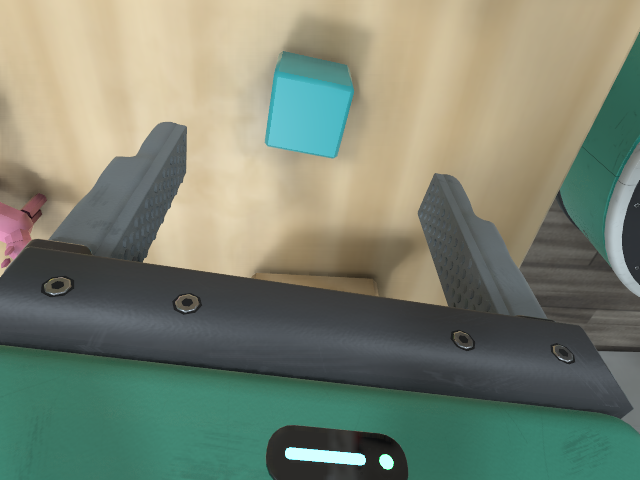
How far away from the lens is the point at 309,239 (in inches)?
12.33

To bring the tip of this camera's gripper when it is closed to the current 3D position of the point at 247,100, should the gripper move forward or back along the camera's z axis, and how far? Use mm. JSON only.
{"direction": "forward", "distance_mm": 85}

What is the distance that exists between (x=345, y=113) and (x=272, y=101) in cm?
3.7

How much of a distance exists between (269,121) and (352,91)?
4.5cm

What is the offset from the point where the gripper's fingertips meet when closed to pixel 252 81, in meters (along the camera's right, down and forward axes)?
(-0.035, -0.065, 0.078)

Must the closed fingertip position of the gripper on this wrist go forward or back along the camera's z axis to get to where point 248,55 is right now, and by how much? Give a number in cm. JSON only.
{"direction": "forward", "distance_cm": 6.9}

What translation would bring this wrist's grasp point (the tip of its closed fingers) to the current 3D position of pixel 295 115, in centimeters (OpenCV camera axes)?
(-0.9, -3.7, 4.9)

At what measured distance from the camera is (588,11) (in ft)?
0.720

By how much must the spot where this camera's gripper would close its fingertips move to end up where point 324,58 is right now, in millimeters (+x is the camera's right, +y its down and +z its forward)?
(6, -75, 70)

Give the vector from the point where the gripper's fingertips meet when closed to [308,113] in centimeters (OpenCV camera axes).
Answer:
(-0.2, -3.8, 4.9)

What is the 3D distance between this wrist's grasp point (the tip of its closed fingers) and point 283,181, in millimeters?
122

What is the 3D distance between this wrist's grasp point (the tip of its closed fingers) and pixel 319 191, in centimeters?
12.5

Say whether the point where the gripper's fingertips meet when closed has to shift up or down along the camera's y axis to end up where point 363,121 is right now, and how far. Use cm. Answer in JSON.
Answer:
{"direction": "up", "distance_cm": 4.6}

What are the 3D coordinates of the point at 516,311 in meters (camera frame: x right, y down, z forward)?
(0.050, 0.018, 0.107)

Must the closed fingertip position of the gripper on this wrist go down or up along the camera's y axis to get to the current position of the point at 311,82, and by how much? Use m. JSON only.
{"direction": "up", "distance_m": 0.050}

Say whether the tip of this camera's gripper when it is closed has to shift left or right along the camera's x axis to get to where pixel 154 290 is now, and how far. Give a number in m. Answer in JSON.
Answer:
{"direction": "left", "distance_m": 0.025}

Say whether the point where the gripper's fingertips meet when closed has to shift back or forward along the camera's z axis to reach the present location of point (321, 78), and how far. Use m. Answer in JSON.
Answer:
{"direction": "forward", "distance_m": 0.043}

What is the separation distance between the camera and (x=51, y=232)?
1.007ft

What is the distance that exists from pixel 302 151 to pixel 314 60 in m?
0.050

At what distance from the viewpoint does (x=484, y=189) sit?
287 mm
